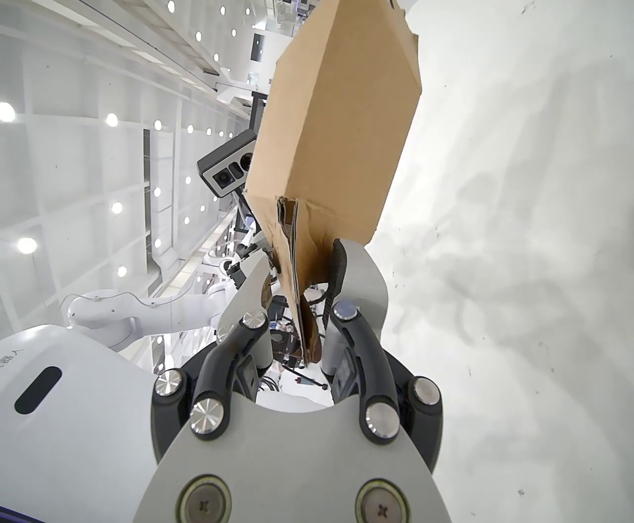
Of the two, the point at (456, 499) and the point at (437, 496), the one nearest the camera is the point at (437, 496).
The 3D distance between the point at (66, 467) and the point at (381, 223) comes to 53.3cm.
The front-to-back separation from the point at (378, 151) back to the point at (381, 223) is 29.2cm.
The depth at the point at (66, 467) is 25.7cm.
The point at (120, 56) sits 321.0cm from the camera.
The distance between the lens and the point at (92, 207) is 339.1cm.
